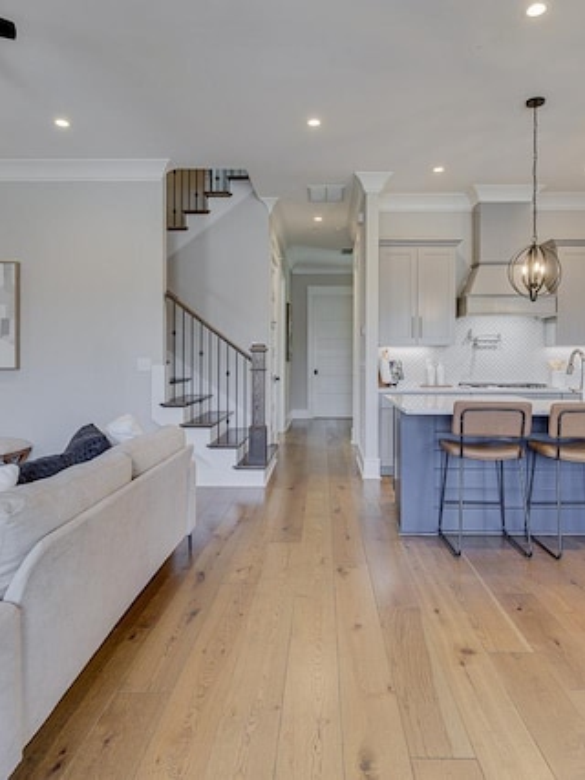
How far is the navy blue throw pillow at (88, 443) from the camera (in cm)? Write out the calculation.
Edge pixels: (72, 462), (103, 432)
Actual span ≈ 20.3 cm
Apparent span = √((103 - 72)² + (462 - 432)²) = 43 px
Focal length ≈ 550 px
Distance from the camera = focal length · actual span / apparent span = 550 · 20.3 / 43 = 259.7 cm
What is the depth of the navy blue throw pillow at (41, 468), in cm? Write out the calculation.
Edge pixels: (18, 476), (72, 459)
Actual span ≈ 21.8 cm
Apparent span = √((72 - 18)² + (476 - 459)²) = 57 px
Distance from the camera = focal length · actual span / apparent span = 550 · 21.8 / 57 = 210.4 cm
